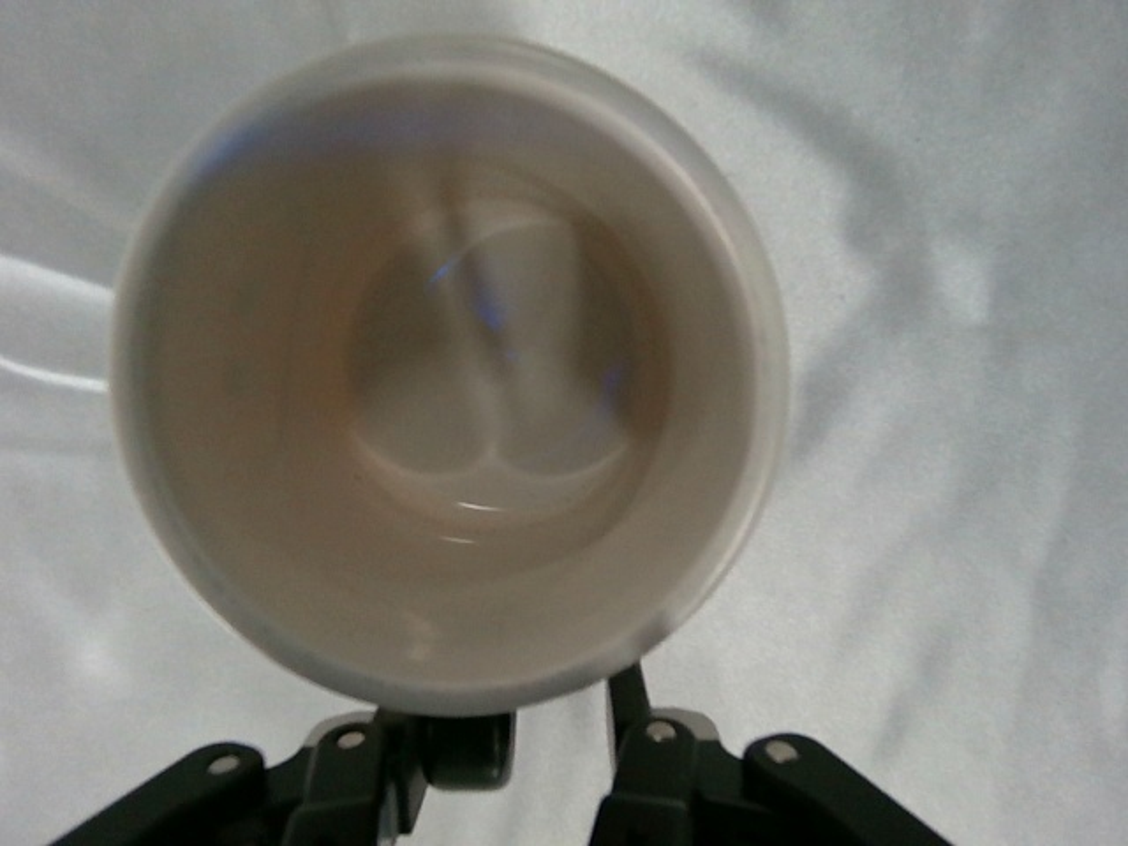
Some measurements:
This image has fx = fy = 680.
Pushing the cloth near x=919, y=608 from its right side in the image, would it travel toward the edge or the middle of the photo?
The middle
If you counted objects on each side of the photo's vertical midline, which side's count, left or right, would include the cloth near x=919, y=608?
Right
